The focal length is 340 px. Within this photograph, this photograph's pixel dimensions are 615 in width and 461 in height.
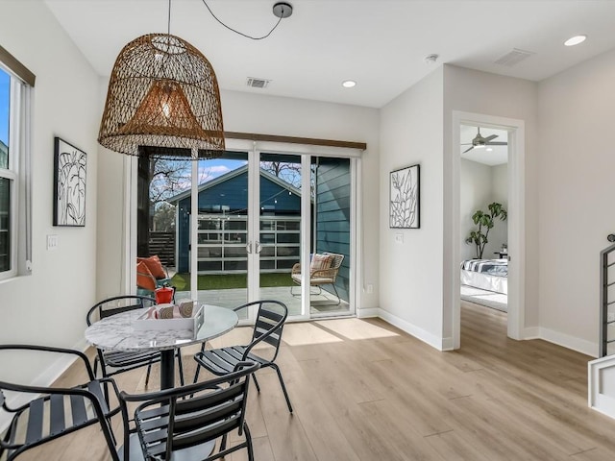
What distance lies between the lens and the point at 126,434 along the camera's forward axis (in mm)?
1228

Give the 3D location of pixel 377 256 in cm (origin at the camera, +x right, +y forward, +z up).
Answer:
(98, 472, -37)

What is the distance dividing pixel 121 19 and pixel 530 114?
421cm

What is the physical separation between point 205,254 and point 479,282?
5.01 metres

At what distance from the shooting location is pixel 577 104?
3.44 metres

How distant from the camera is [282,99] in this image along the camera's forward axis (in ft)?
14.2

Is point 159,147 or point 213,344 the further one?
point 213,344

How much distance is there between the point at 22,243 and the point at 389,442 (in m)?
2.76

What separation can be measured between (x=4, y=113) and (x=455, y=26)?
3407mm

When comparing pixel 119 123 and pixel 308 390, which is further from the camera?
pixel 308 390

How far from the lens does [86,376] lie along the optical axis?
9.08 ft

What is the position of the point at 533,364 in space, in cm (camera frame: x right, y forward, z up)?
(208, 308, -123)

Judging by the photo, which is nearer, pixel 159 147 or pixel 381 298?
pixel 159 147

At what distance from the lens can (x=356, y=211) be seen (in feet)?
15.3

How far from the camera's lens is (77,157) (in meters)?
3.12

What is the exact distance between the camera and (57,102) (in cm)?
276

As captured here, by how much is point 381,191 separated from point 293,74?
193cm

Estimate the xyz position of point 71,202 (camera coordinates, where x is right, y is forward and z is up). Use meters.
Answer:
(-2.10, 2.99, 0.25)

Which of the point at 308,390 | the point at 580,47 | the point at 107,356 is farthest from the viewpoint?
the point at 580,47

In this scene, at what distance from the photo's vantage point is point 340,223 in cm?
475

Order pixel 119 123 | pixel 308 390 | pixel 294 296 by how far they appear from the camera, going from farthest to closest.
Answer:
pixel 294 296 > pixel 308 390 > pixel 119 123

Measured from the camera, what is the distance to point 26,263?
2.36m

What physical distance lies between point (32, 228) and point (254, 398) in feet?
6.62
